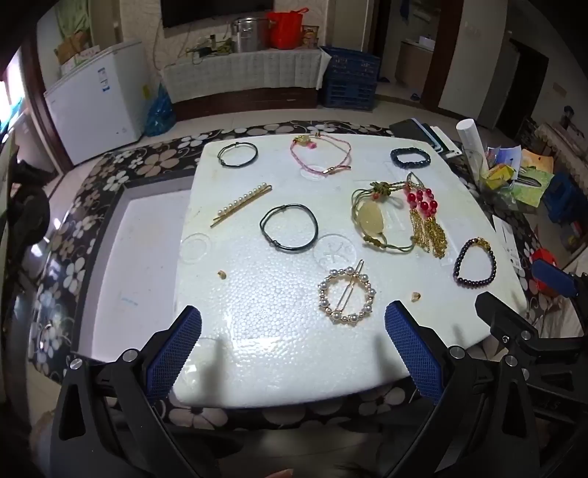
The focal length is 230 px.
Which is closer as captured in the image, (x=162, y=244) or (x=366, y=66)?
(x=162, y=244)

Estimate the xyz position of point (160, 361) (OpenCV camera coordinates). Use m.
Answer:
(-0.049, 0.043, 0.064)

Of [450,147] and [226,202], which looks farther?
[450,147]

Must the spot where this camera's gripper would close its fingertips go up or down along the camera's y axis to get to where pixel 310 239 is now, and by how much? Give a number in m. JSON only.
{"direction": "up", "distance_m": 0.038}

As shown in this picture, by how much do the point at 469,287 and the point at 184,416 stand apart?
1.003 ft

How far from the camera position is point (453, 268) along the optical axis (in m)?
0.164

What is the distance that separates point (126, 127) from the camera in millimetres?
1150

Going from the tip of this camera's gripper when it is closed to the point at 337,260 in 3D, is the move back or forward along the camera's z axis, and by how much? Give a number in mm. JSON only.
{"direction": "forward", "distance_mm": 37}

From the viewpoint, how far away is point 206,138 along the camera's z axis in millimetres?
449

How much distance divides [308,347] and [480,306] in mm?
115

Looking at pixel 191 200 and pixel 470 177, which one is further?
pixel 470 177

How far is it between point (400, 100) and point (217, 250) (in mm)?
2648

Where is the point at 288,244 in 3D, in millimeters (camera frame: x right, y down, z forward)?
(-4, 1, 174)

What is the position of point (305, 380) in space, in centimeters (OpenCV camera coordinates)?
(0.7, 8.3, 12.0)

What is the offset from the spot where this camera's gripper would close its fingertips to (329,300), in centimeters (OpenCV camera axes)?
(2.4, 0.4, 1.9)

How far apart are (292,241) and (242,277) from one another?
48 mm

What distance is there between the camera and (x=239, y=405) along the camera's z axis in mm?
109

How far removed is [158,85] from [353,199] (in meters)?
2.114

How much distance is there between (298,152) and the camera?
0.247 meters

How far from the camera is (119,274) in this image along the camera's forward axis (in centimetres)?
24.8

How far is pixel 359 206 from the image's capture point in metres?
0.199

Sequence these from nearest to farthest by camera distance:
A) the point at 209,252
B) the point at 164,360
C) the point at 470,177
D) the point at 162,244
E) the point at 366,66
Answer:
the point at 164,360, the point at 209,252, the point at 162,244, the point at 470,177, the point at 366,66

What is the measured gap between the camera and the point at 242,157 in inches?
9.47

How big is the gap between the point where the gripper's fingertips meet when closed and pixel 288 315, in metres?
0.018

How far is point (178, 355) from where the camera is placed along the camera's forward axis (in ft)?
0.259

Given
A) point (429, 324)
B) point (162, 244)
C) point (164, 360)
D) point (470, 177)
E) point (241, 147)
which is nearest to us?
point (164, 360)

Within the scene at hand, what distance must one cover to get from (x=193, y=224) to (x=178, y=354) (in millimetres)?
129
